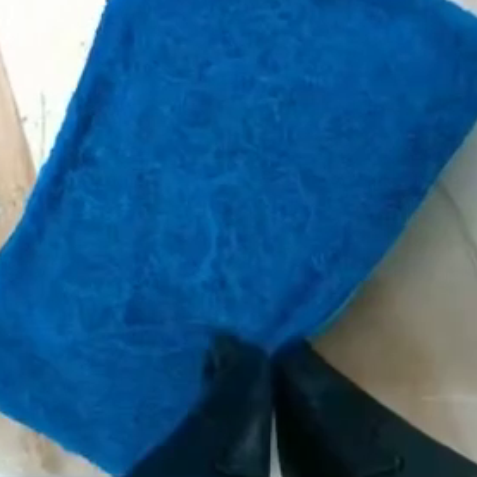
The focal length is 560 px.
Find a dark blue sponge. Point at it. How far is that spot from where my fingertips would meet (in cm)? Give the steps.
Where the fingertips would meet: pixel (272, 363), depth ≈ 11.0 cm
Dark blue sponge: pixel (233, 192), depth ≈ 9.4 cm
Ahead = object depth − fingertip depth = 9.4 − 11.0 = -1.6 cm
Right of the fingertips ≈ -0.8 cm
Down from the fingertips ≈ -3.2 cm
Total distance = √(ahead² + right² + down²) = √((-1.6)² + (-0.8)² + (-3.2)²) = 3.7 cm
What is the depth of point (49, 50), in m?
0.115
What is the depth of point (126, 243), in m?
0.101
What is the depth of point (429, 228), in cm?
9.5
